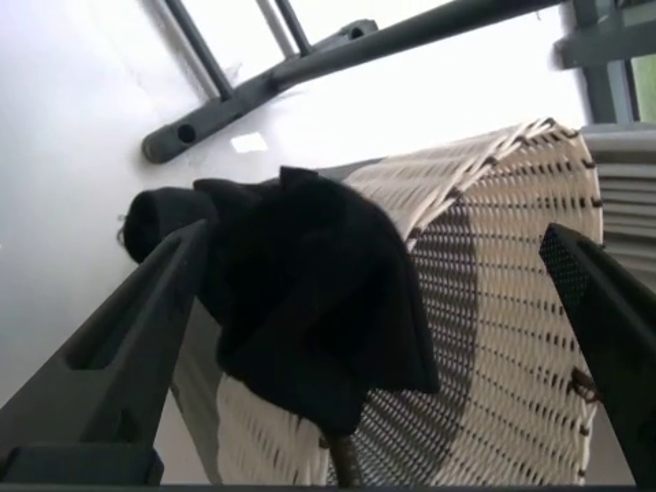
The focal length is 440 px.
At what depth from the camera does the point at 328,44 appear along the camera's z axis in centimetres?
74.4

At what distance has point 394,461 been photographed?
557 mm

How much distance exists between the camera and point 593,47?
0.89m

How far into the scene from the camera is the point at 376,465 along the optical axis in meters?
0.56

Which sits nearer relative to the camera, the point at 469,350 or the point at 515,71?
the point at 469,350

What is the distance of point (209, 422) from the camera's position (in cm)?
38.1

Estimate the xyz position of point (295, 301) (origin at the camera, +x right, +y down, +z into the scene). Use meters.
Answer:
(-0.015, 0.026, 0.209)

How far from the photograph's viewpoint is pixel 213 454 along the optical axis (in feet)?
1.24

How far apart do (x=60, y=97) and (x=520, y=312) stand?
1.979 ft

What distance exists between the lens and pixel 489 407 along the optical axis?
0.50 metres

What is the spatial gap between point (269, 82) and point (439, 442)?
55.8 centimetres

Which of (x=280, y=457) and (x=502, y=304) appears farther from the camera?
(x=502, y=304)

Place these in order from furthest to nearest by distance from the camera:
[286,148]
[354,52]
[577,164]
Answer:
[286,148] → [354,52] → [577,164]

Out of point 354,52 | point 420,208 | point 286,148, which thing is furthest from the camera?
point 286,148

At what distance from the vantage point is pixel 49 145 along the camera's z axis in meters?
0.56

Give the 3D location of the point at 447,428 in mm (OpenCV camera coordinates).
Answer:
(148, 225, 538)

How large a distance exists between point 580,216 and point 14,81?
63.8 centimetres

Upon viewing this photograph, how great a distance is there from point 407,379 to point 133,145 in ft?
1.75

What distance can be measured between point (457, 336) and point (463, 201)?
0.17 meters

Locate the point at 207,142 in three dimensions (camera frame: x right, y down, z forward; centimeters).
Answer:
(-18.0, -15.5, 66.4)

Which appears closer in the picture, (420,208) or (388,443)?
(420,208)

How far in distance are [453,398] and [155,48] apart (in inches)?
23.68

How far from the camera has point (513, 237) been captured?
0.45 metres
